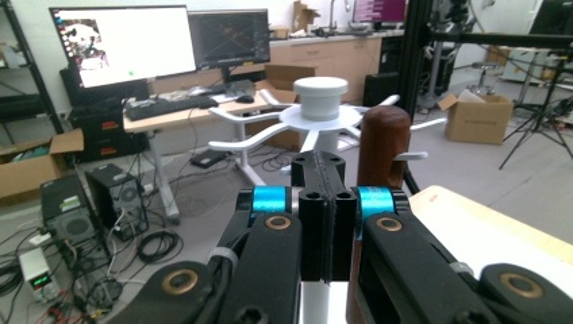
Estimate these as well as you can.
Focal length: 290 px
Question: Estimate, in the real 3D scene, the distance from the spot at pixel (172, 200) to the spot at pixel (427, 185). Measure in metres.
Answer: Around 1.7 m

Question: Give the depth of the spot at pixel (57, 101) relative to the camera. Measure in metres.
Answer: Around 2.4 m

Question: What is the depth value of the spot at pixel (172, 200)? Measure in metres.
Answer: Around 1.8 m

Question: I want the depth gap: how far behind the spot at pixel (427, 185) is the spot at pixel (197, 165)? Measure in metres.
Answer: Around 0.3 m

